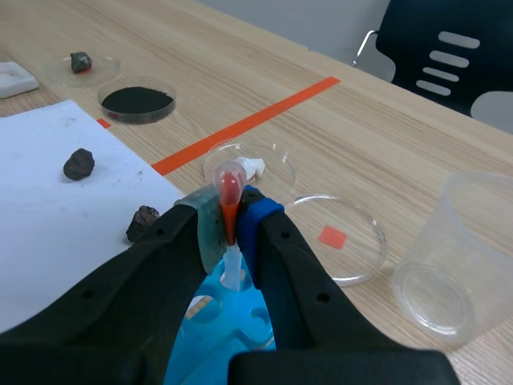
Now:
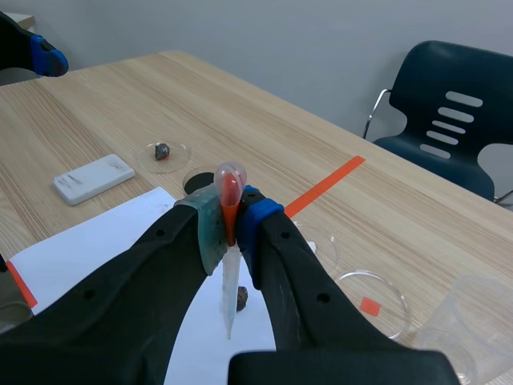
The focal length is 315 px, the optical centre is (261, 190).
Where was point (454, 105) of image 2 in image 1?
[448, 48]
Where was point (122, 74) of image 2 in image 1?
out of view
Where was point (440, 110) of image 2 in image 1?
[432, 54]
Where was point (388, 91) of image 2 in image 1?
[375, 32]
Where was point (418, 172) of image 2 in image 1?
[403, 94]
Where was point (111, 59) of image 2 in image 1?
out of view
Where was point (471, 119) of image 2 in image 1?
[466, 63]
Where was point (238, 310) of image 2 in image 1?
hidden
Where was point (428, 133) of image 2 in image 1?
[418, 83]
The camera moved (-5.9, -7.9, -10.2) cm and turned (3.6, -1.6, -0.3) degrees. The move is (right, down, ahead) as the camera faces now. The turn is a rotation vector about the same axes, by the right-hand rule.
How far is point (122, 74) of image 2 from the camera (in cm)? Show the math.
Match in image 1: out of view, so can't triangulate
Depth ~ 75.7 cm
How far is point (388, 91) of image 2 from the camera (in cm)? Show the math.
Match in image 1: (375, 32)
Lens distortion: small
With the camera's turn undone = (375, 32) rotated by (-3.6, 1.6, 0.3) degrees = (382, 55)
Parallax in y = 55 - 91 = -36 px
Pixels from centre = 55 - 190 = -135 px
Depth = (focal length * move down - pixels from centre * move ahead) / parallax = (315 * (-7.9) - (-135) * (-10.2)) / (-36) = (-2488.5 - 1377) / (-36) = -3865.5 / (-36) = 107.4 cm
